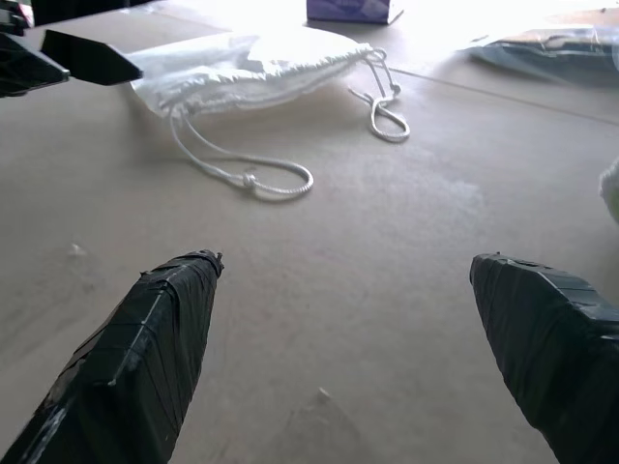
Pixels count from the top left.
Question: What's the camera depth reading for the spot at pixel (103, 122) (meters)? Roughly is fine.
Answer: The spot at pixel (103, 122) is at a depth of 0.30m.

Question: Pick the nearer of the spot at pixel (555, 250) and the bag located at (246, 67).
Answer: Between the spot at pixel (555, 250) and the bag located at (246, 67), the one that comes first in depth is the spot at pixel (555, 250).

Question: Please tell me the depth of the spot at pixel (322, 302) as seen from the camera. Give it in meters. Roughly is fine.
Answer: Relative to the camera, the spot at pixel (322, 302) sits at a depth of 0.17m.

Question: Report the point-to-point distance between the bag located at (246, 67) and the spot at pixel (461, 196). Give it in meters. Roughly is fine.
Answer: The distance from the bag located at (246, 67) to the spot at pixel (461, 196) is 0.19m.

Question: How far off is the spot at pixel (322, 302) from the spot at pixel (28, 319) (meters)? Roughly is fine.
Answer: The spot at pixel (28, 319) and the spot at pixel (322, 302) are 0.13m apart.

